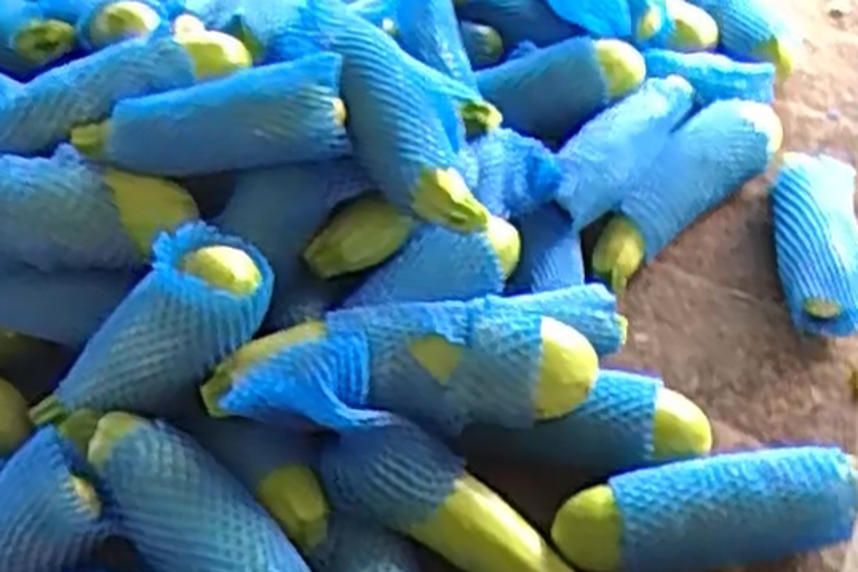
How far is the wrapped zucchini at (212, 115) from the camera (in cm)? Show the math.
Edge pixels: (72, 140), (343, 101)
Real size ≈ 20.4 cm
Apparent size = √((343 - 72)² + (140 - 101)²) = 274 px
Focal length ≈ 1150 px
Distance from the camera = focal length · real size / apparent size = 1150 · 20.4 / 274 = 85.6 cm
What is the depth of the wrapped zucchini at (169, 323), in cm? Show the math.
Edge pixels: (200, 222), (54, 422)
Real size ≈ 16.9 cm
Apparent size = √((200 - 54)² + (422 - 222)²) = 248 px
Distance from the camera = focal length · real size / apparent size = 1150 · 16.9 / 248 = 78.4 cm
